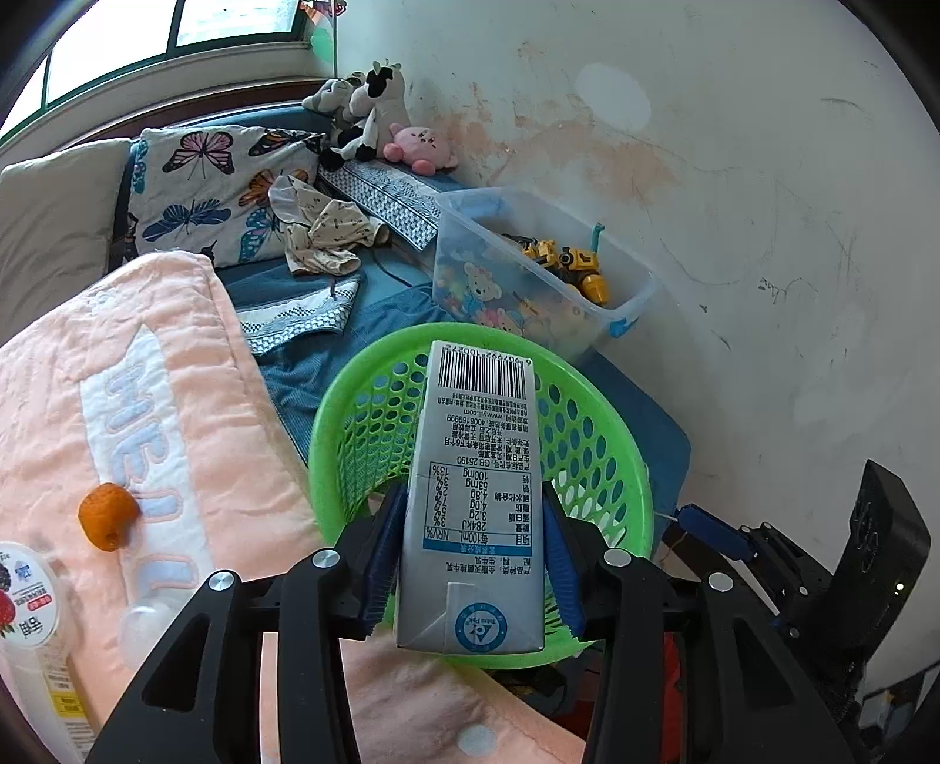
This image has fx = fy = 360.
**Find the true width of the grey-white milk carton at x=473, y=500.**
4.0 cm

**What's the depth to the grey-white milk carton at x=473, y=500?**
10.1 cm

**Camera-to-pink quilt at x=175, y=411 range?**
19.8 cm

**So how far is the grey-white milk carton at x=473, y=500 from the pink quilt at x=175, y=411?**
23.4 cm

